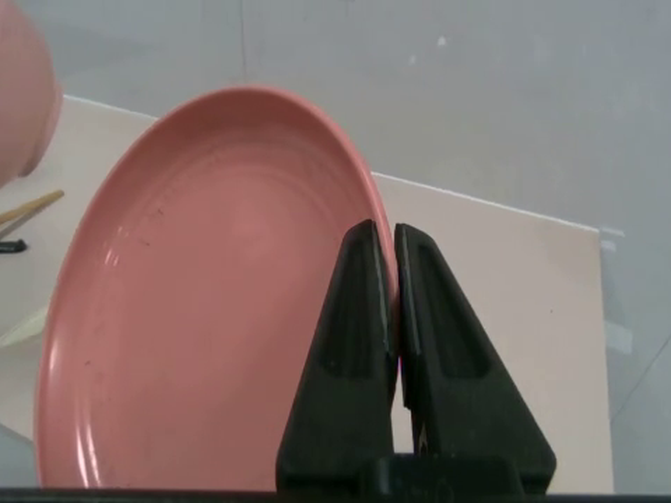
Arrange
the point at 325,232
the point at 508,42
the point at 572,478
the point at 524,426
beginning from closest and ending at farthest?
1. the point at 524,426
2. the point at 325,232
3. the point at 572,478
4. the point at 508,42

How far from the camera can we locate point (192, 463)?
5.94 inches

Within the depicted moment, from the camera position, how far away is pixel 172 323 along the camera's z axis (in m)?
0.177

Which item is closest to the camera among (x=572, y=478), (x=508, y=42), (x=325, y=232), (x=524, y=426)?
(x=524, y=426)

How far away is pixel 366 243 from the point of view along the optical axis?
4.19 inches

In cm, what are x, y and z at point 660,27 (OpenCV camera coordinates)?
(37.6, -26.0, 50.7)

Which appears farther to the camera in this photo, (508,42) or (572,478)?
(508,42)

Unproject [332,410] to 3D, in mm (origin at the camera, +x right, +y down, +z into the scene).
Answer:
(-1, 25, 73)

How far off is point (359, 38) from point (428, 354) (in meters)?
0.676

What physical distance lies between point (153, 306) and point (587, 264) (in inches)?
24.10

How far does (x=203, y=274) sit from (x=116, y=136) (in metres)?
0.825

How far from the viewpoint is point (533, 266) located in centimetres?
62.7

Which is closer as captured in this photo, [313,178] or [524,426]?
[524,426]

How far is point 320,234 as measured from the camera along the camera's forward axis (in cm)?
14.5

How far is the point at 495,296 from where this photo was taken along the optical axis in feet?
1.871

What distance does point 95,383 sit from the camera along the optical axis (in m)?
0.185

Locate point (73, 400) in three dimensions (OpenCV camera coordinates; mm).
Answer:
(-103, 59, 183)

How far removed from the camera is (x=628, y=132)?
579 mm

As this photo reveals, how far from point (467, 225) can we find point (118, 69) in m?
0.746

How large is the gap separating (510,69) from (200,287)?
1.891ft

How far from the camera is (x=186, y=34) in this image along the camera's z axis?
31.37 inches

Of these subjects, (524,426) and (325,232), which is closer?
(524,426)

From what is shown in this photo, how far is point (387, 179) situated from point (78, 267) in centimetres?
62.2
